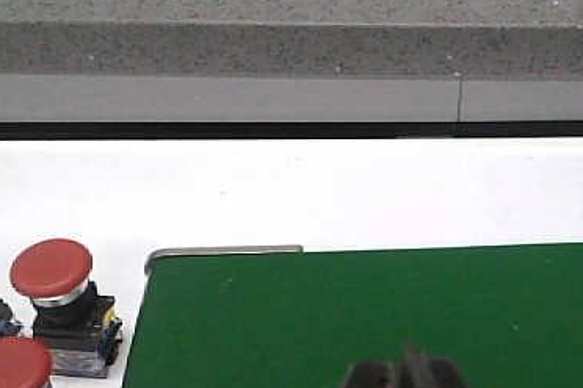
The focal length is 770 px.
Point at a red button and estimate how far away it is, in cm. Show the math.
Location: (50, 271)
Endpoints: (10, 269), (91, 269)
Size in pixels = 91 − 10 = 81 px
Real size ≈ 3.8 cm
Distance from the camera = focal length × real size ÷ size in pixels = 770 × 3.8 ÷ 81 = 36.1 cm
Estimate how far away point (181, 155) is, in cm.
56.1
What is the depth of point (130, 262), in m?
0.483
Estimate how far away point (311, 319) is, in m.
0.366
